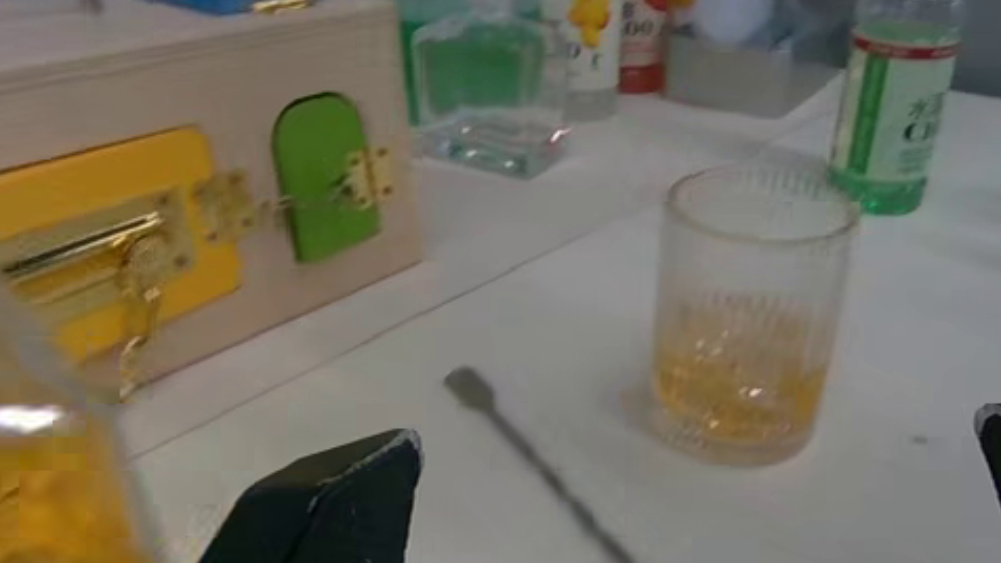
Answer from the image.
grip width for the little yellow liquid	6.5 cm
the little yellow liquid distance from viewpoint	30.4 cm
